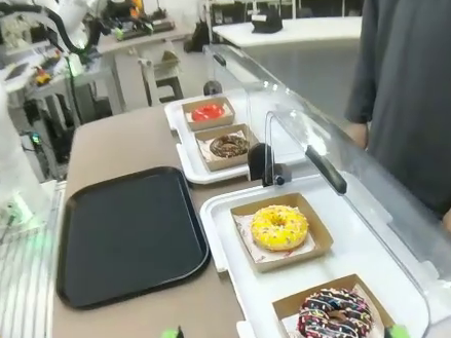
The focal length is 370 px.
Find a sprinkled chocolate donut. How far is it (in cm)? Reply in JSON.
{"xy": [334, 325], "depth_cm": 43.6}
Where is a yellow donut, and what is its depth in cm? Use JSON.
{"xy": [279, 227], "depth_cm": 57.5}
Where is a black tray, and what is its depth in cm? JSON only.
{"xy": [133, 237], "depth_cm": 63.1}
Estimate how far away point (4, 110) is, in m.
0.72
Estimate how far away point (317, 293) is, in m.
0.48
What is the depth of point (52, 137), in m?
2.30
